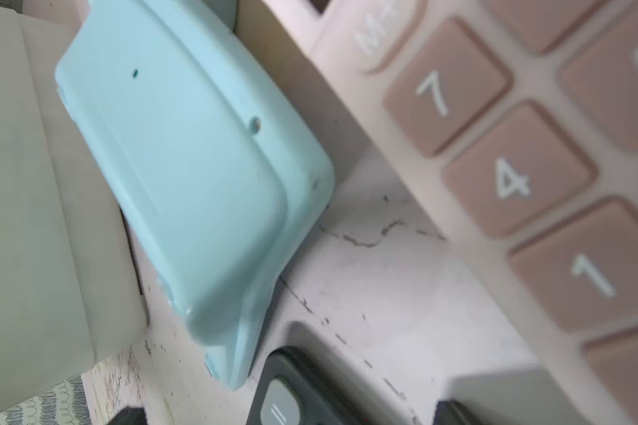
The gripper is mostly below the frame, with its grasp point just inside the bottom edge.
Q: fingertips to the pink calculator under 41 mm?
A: no
